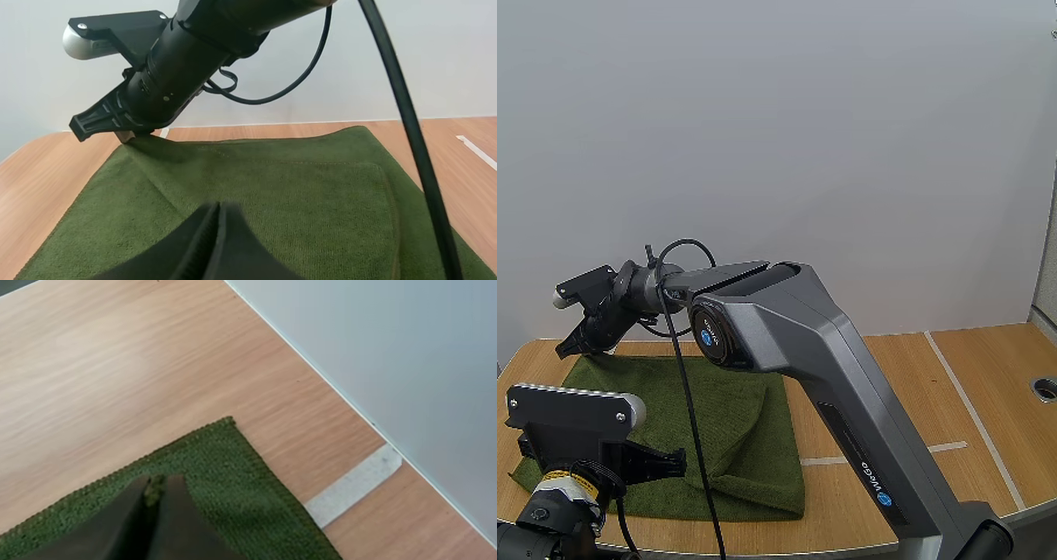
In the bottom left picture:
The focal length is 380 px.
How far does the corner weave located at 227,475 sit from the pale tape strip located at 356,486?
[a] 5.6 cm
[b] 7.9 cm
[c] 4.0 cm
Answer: a
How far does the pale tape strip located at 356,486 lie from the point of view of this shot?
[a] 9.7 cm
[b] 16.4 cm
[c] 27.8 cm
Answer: b
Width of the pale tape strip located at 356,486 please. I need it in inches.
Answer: 0.5 in
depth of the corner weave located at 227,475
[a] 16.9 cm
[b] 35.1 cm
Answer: a
